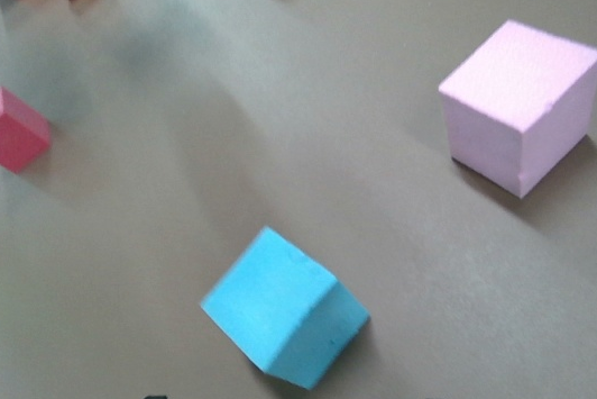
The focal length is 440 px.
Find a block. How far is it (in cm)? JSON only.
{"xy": [517, 101], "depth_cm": 22.7}
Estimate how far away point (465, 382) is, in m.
0.237
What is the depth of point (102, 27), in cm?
61.7
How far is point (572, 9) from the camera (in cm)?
31.7
